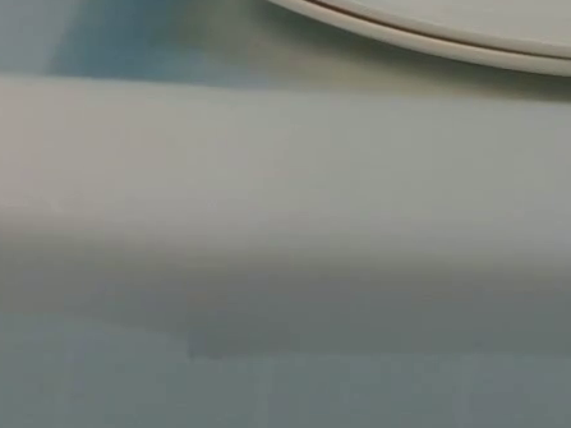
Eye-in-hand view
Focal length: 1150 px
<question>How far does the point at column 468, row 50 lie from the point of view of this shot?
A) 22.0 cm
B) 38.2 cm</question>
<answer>B) 38.2 cm</answer>
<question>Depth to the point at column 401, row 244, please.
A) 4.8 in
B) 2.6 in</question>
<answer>A) 4.8 in</answer>
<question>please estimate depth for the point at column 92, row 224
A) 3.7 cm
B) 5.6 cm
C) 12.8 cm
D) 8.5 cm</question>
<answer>C) 12.8 cm</answer>
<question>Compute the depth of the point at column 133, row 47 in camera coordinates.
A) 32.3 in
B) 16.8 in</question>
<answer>B) 16.8 in</answer>
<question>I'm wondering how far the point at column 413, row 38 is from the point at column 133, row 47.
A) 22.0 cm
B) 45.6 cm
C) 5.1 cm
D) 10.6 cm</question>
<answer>D) 10.6 cm</answer>
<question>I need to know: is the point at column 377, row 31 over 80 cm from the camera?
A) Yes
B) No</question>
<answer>B) No</answer>
